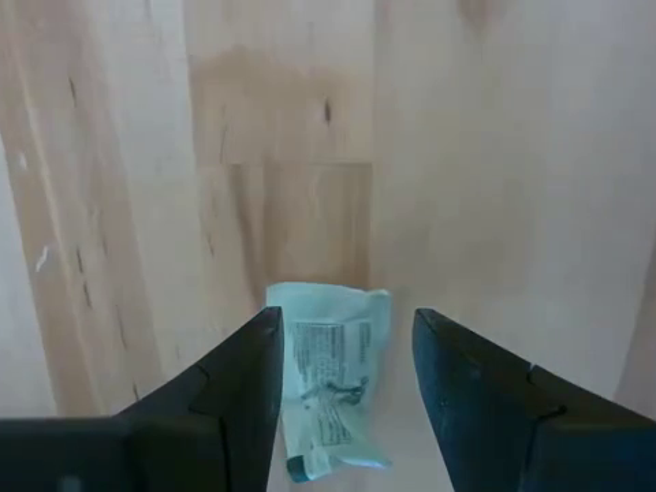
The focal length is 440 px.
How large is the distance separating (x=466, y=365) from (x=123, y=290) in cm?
8.9

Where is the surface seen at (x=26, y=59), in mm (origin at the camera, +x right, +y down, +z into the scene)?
(-70, -43, 99)

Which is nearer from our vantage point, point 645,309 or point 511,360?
point 511,360

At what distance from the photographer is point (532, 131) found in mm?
114

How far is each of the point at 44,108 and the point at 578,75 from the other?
0.427 feet

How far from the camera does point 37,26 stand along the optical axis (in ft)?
0.320

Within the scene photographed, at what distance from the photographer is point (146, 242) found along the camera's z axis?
0.114m

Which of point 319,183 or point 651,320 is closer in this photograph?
point 319,183

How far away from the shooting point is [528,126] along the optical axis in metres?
0.114

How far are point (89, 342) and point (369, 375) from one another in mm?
79

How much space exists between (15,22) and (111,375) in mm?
93

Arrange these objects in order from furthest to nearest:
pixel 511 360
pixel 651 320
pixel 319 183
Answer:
1. pixel 651 320
2. pixel 319 183
3. pixel 511 360

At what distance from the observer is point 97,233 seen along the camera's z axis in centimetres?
11.2

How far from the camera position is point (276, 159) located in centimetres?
11.1

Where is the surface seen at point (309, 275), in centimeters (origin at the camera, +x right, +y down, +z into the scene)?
(-0.5, 0.8, 12.0)

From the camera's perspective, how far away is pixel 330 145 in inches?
4.37

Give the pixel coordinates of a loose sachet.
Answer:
(327, 376)

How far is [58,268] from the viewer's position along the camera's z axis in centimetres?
11.4
